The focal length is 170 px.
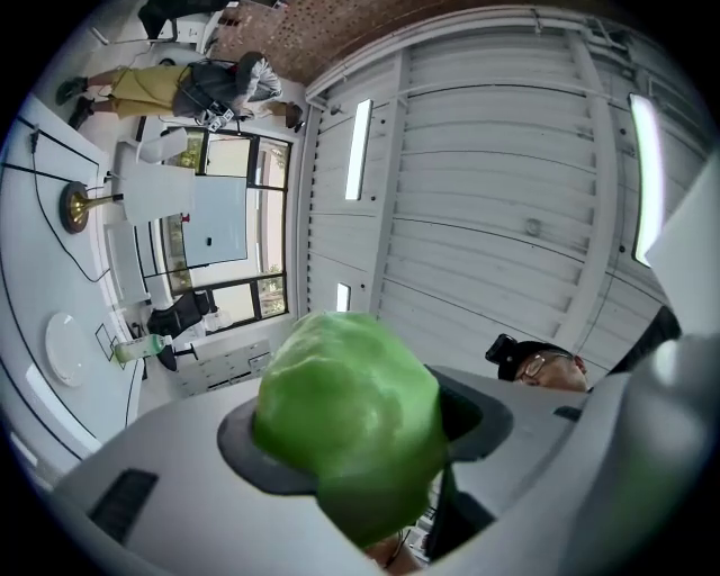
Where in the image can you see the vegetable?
(343, 399)

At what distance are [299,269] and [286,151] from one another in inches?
91.52

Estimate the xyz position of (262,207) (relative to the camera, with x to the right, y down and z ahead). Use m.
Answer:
(-1.813, -1.478, 2.690)

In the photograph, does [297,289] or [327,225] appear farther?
[297,289]

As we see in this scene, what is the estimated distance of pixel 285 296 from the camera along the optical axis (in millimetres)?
3617

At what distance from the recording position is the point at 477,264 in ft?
4.40

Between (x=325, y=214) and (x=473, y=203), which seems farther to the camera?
(x=325, y=214)

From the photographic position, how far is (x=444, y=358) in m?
1.71

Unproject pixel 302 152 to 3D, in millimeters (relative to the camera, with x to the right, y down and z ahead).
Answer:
(-1094, -2496, 2540)

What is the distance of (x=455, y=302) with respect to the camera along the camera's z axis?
155.0cm

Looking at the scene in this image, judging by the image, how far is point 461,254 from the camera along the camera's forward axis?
1.42 meters

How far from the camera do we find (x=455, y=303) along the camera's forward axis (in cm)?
155.1

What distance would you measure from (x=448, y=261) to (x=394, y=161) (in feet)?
3.90

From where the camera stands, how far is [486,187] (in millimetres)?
1134

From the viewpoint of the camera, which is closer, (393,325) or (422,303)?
(422,303)

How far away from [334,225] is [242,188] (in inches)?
57.48

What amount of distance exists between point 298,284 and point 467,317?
3.01 m

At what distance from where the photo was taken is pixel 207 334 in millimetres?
2498
